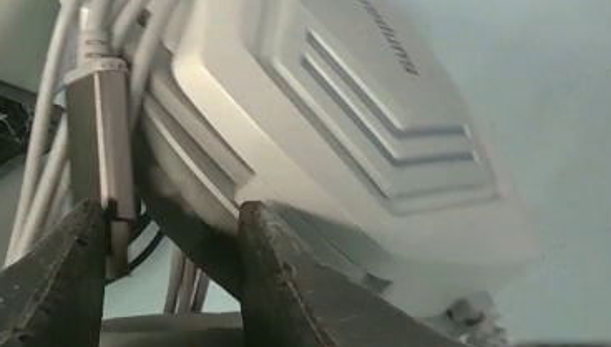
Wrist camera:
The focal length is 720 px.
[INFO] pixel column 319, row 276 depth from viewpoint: 4.1 inches
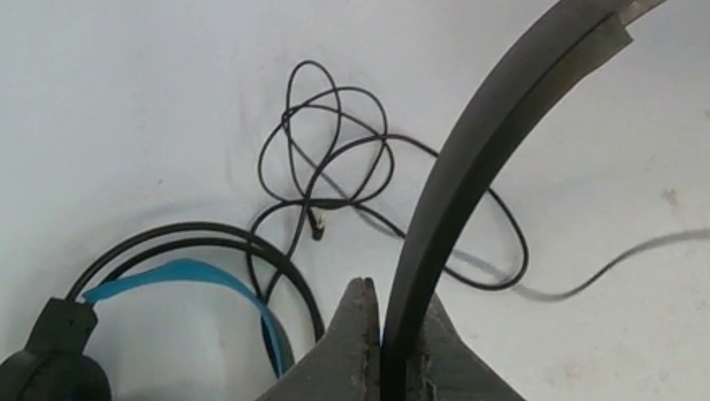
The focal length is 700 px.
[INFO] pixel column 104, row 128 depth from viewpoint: 21.5 inches
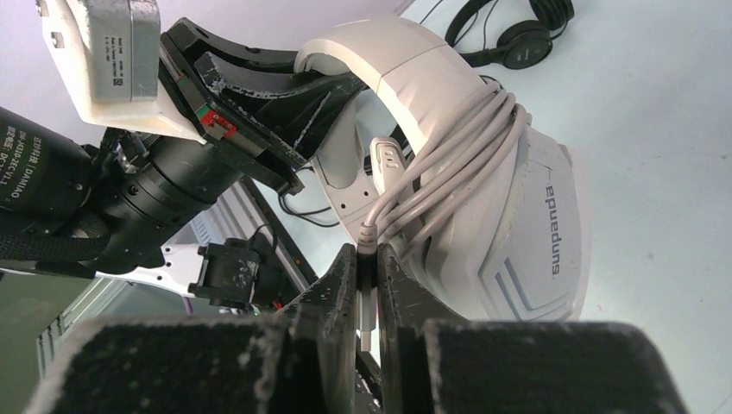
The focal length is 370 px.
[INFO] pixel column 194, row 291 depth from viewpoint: 17.7 inches
